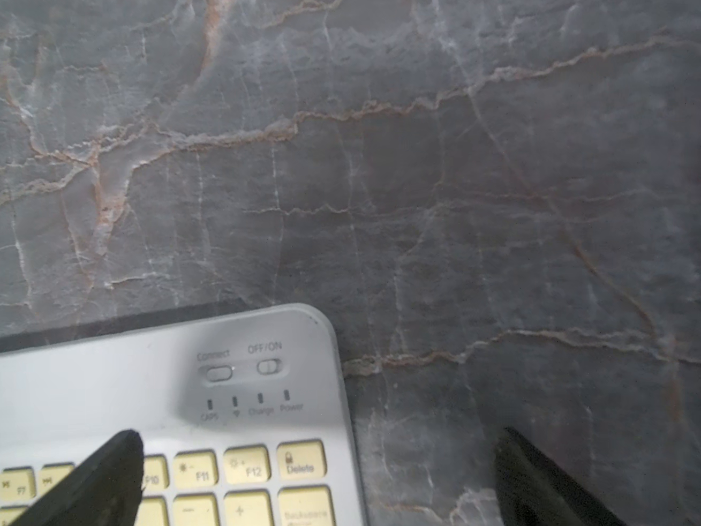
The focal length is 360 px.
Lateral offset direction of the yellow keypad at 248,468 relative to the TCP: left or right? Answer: Left, as far as I can tell.
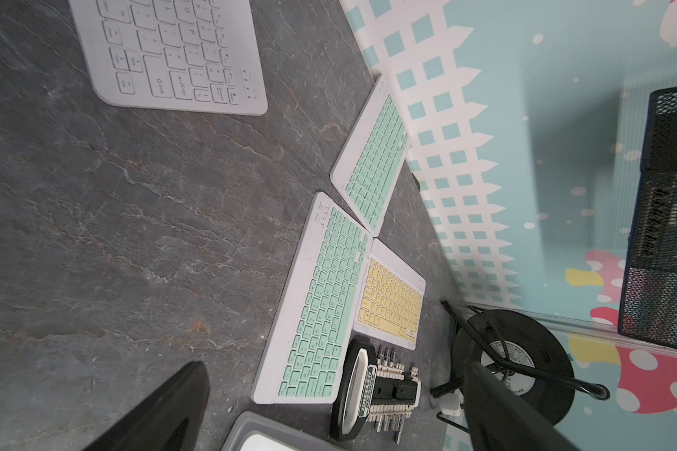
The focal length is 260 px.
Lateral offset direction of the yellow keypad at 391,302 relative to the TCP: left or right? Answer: Right, as far as I can tell.
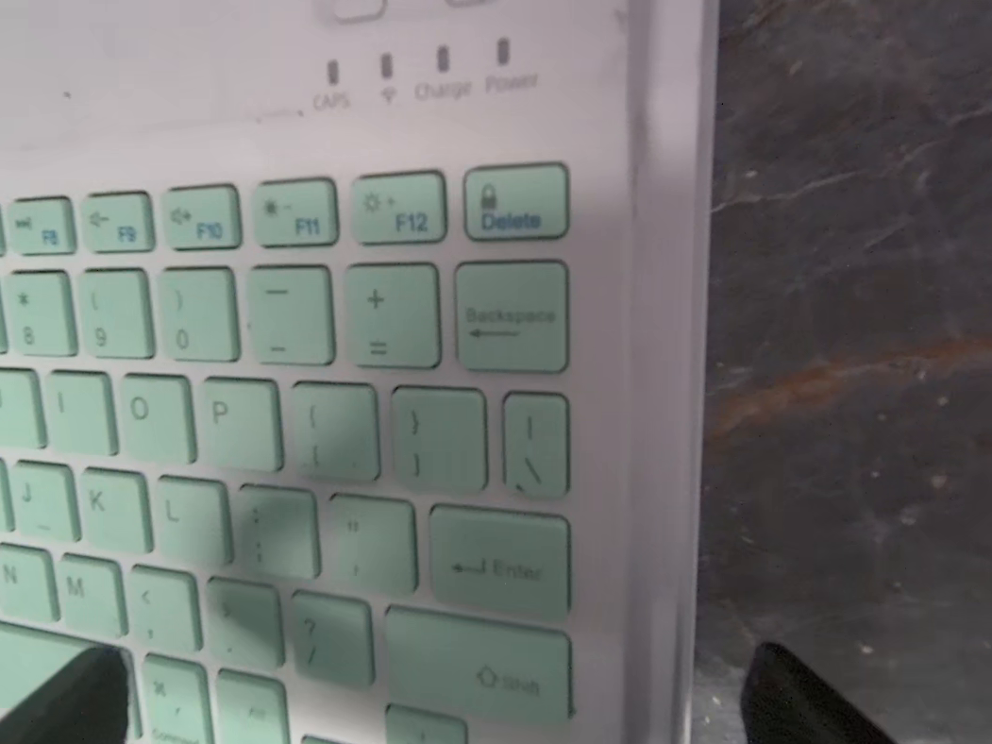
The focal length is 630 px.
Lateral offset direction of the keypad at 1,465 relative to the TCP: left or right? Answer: Left, as far as I can tell.
